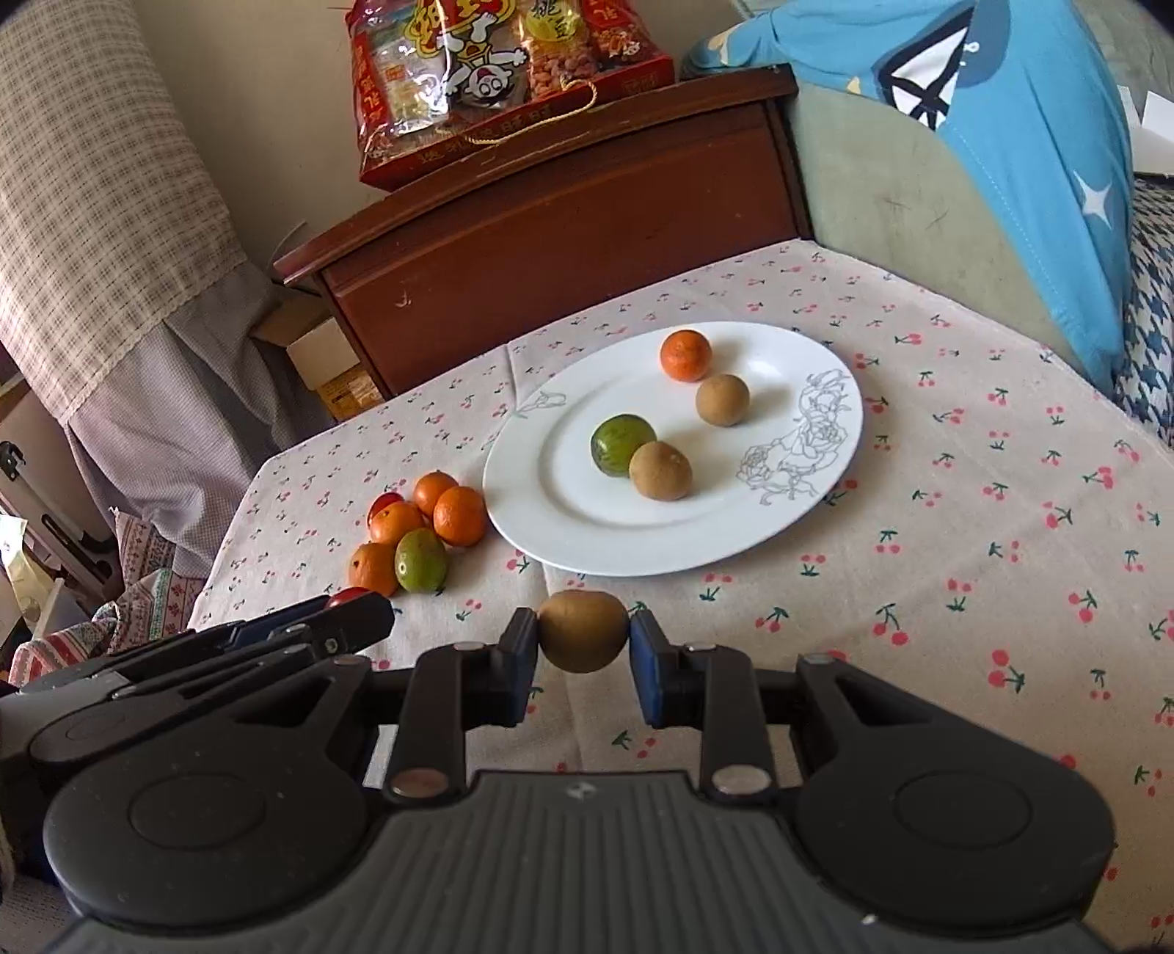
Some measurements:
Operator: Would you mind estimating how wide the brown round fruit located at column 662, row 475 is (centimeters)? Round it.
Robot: 3
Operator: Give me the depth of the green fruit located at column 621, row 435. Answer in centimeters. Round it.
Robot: 26
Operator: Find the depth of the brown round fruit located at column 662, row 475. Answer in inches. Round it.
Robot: 9
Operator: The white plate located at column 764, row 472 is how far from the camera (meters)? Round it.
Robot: 0.24
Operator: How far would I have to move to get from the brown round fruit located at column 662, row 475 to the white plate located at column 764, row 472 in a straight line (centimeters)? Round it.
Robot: 5
